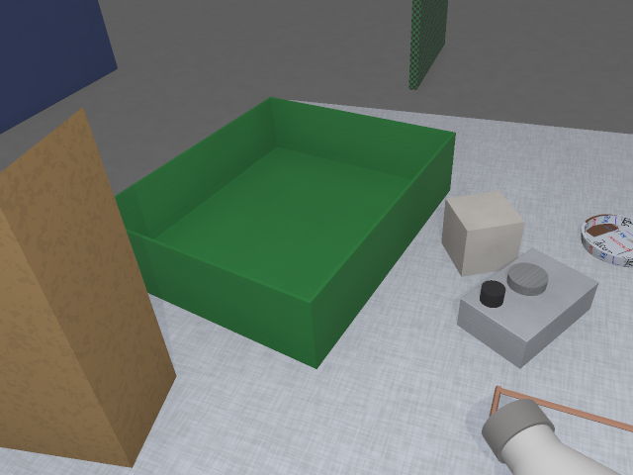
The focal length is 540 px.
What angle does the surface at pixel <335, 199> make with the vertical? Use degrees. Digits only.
90
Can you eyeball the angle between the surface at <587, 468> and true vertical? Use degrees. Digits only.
61
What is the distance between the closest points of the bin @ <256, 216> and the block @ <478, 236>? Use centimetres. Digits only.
2
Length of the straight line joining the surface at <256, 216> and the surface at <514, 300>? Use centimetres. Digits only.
22
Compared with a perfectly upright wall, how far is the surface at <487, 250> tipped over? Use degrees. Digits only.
0
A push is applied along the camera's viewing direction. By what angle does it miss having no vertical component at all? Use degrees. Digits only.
37
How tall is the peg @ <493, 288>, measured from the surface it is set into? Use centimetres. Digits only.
1
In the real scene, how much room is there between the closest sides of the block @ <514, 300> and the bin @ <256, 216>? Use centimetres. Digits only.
6
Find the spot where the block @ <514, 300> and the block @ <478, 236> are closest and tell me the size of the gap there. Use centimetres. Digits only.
1
